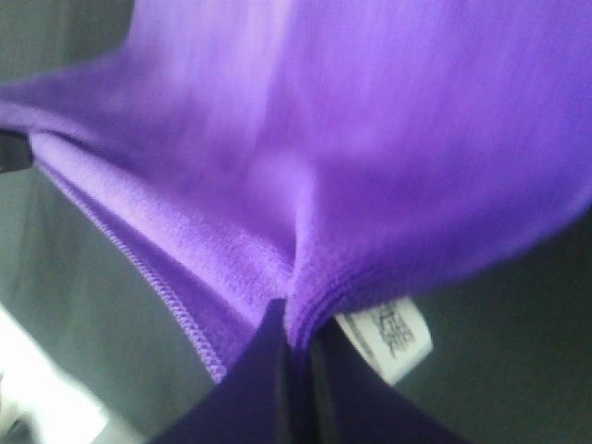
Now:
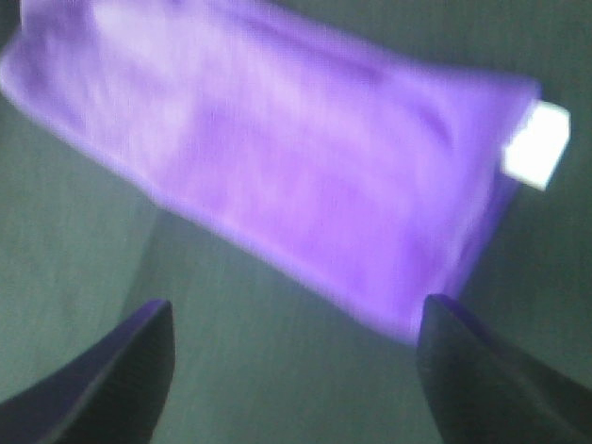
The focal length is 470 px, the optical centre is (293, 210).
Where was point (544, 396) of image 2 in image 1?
on the gripper
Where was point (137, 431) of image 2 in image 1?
on the gripper
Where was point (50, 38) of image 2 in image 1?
out of view
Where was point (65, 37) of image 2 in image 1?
out of view
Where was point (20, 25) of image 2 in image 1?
out of view
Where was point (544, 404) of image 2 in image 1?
on the gripper
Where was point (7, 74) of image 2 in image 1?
out of view
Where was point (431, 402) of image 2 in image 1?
on the gripper
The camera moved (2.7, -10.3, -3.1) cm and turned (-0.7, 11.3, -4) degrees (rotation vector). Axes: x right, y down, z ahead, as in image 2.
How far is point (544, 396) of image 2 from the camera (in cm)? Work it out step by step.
Match in image 1: it moves with the camera, so can't triangulate
Estimated depth ≈ 7.3 cm
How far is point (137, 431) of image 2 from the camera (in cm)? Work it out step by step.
Match in image 1: it moves with the camera, so can't triangulate
Estimated depth ≈ 9.5 cm
